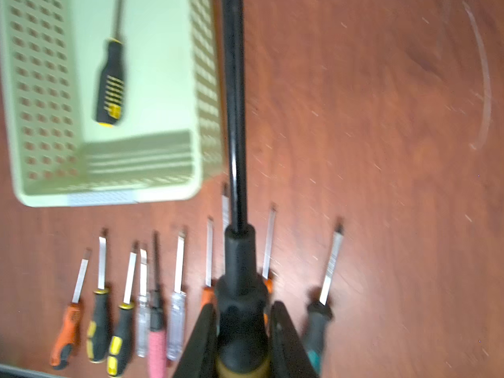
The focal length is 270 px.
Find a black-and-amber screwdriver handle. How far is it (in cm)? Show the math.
Location: (97, 342)
Edge pixels: (97, 362), (102, 289)
Apparent size = √((102 - 97)² + (362 - 289)²) = 73 px
Real size ≈ 8.7 cm
Depth = focal length · real size / apparent size = 270 · 8.7 / 73 = 32.2 cm
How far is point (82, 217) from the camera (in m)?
0.349
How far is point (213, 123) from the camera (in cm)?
27.3
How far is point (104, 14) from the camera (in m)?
0.321
